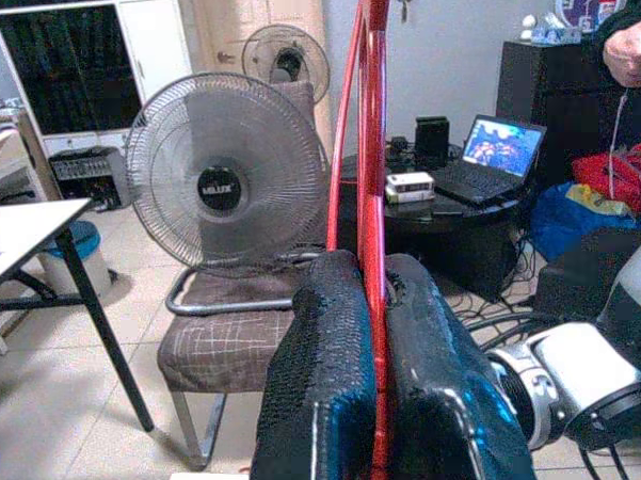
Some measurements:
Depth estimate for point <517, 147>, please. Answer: Maybe 1555 millimeters.
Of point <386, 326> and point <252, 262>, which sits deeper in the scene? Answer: Point <252, 262> sits farther back.
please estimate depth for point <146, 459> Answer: Depth: 1180 millimeters.
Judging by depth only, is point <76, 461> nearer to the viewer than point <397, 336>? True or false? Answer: false
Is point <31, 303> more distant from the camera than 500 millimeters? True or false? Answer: true
